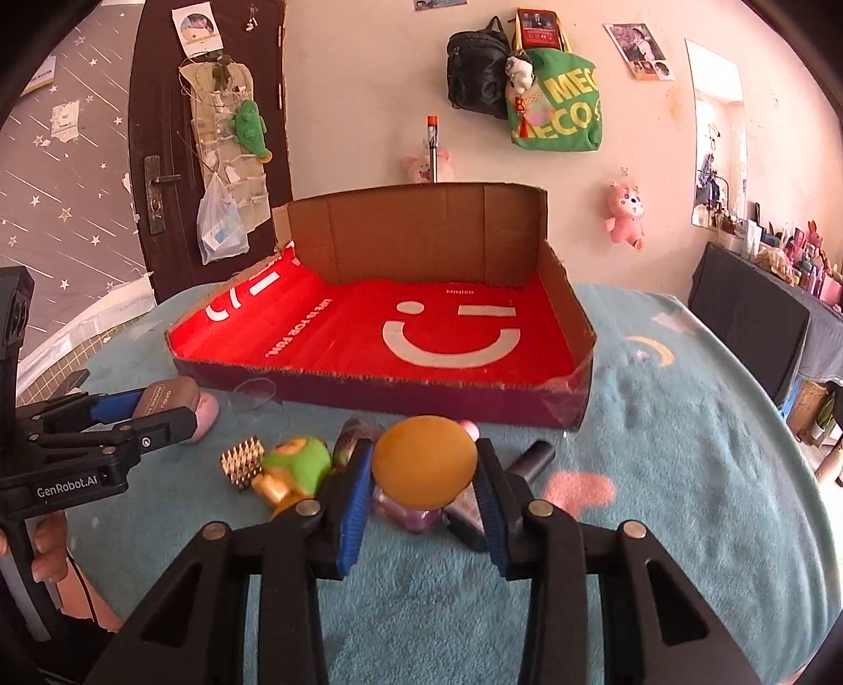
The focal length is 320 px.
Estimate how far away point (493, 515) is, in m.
0.079
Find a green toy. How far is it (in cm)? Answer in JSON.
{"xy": [247, 124], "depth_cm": 77.6}
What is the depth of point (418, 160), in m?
1.022
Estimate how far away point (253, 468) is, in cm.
17.0
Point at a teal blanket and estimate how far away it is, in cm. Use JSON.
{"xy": [683, 446], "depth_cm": 17.2}
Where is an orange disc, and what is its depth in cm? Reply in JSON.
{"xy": [425, 457], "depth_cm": 10.8}
